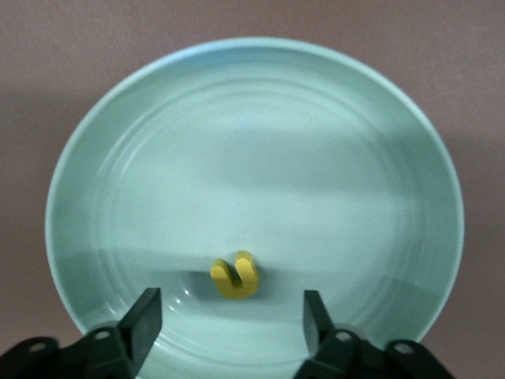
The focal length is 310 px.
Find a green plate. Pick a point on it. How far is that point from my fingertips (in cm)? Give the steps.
Where the fingertips would meet: at (234, 301), depth: about 16.4 cm
Green plate: at (87, 158), depth: about 13.9 cm
Forward = object depth - fingertip depth = 13.9 - 16.4 = -2.5 cm
Right of the fingertips: about -6.6 cm
Down from the fingertips: about -7.5 cm
Straight-line distance = sqrt(forward^2 + right^2 + down^2) = sqrt((-2.5)^2 + (-6.6)^2 + (-7.5)^2) = 10.3 cm
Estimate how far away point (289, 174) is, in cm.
15.5
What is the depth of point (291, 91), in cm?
14.1
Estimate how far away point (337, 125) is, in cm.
14.6
